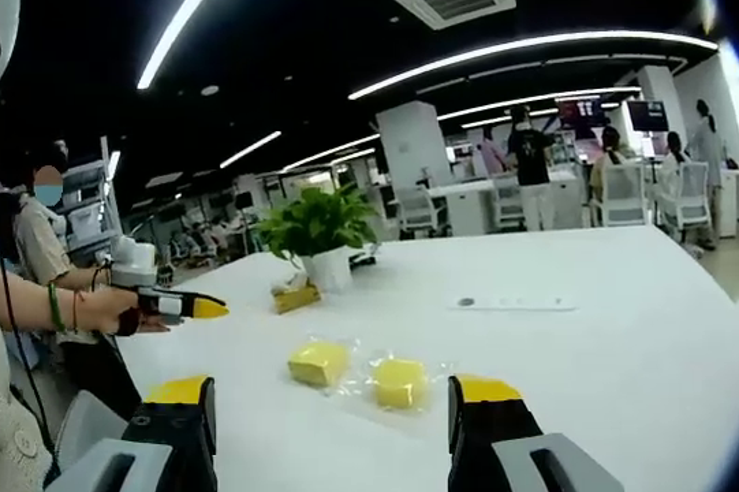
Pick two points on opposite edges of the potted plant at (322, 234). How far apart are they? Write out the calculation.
Physical span: about 27.8 cm
Endpoints: (301, 257), (362, 195)
Apparent span = sqrt((362 - 301)^2 + (257 - 195)^2) = 87 px
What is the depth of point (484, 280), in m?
0.66
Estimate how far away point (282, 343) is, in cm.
63.0
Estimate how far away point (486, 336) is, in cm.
44.1
